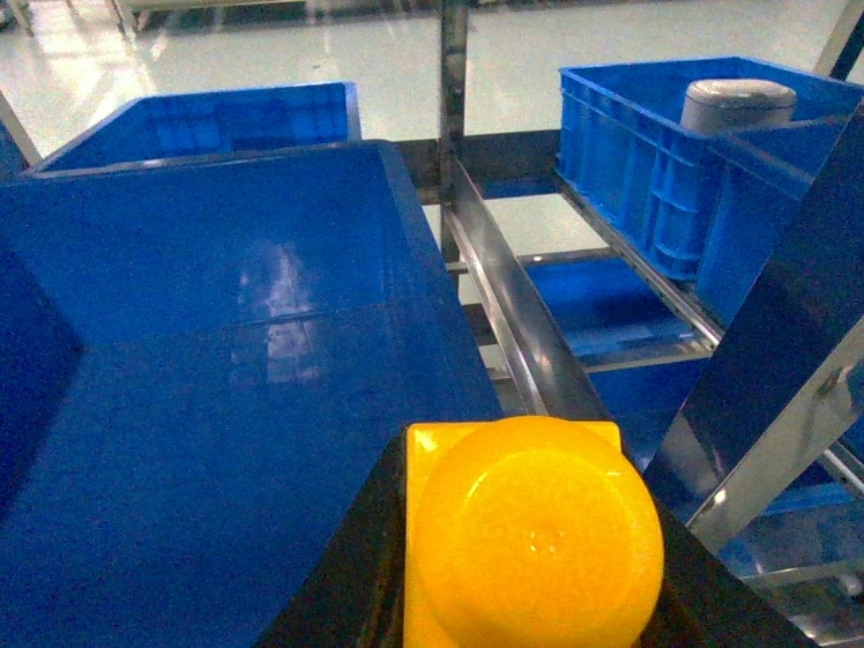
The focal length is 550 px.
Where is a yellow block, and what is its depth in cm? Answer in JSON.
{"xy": [532, 542], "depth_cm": 6.2}
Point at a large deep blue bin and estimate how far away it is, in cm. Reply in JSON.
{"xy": [201, 338], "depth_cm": 52.3}
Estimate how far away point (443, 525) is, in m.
0.065
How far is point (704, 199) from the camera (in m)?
0.556
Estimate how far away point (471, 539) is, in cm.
6.2
